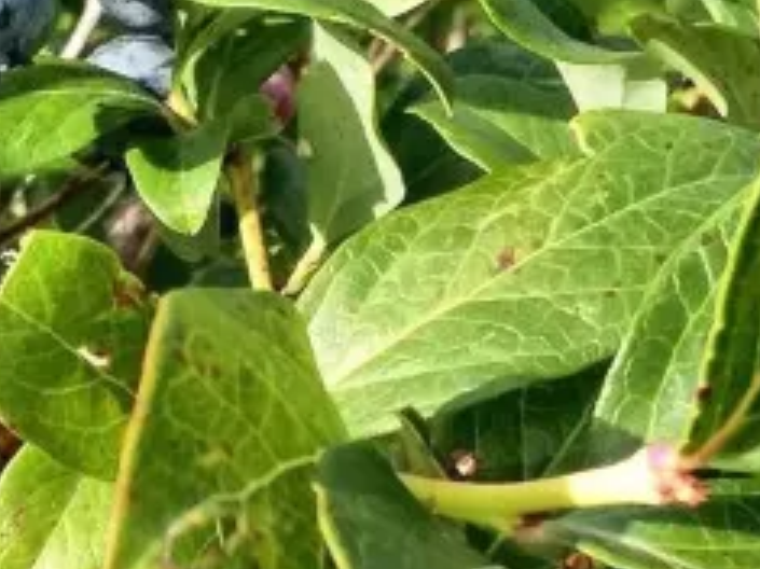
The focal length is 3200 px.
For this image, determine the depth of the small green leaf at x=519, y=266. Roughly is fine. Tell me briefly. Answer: I'd say 21 cm.
